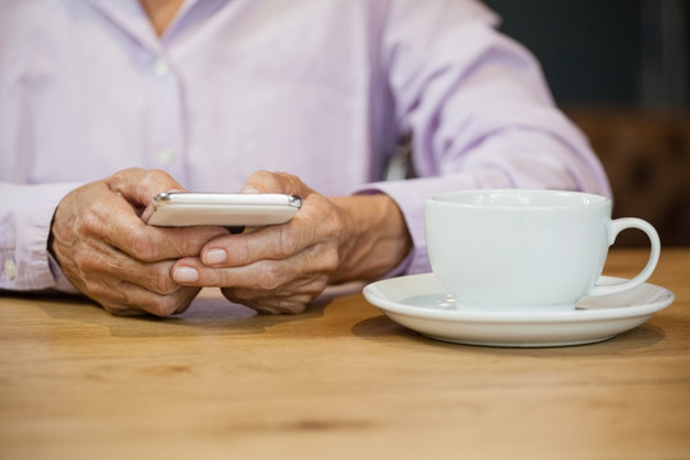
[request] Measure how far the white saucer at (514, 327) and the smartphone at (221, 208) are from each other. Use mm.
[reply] About 154 millimeters apart.
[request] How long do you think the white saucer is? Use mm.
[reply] Around 148 millimeters, longest side.
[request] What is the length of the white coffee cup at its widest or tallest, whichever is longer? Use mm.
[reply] It's 113 millimeters long.
